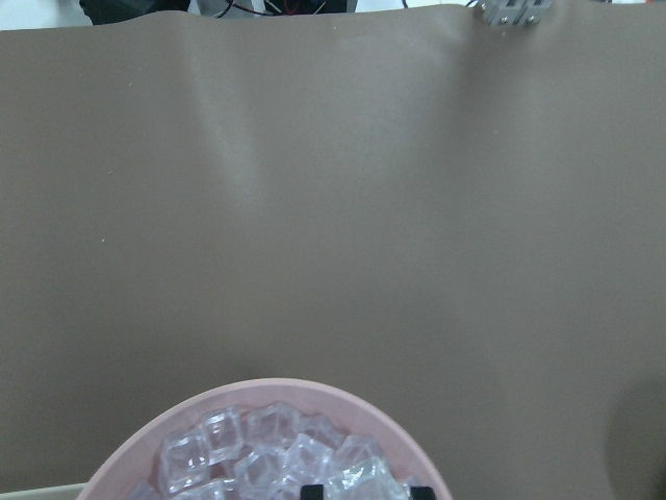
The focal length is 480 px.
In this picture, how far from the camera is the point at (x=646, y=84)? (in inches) 23.9 in
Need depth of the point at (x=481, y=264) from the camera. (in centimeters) 45.2 cm
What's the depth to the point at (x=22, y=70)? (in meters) 0.415 m
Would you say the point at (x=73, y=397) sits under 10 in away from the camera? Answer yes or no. no
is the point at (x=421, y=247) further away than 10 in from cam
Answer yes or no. yes
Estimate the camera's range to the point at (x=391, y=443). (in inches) 10.0 in
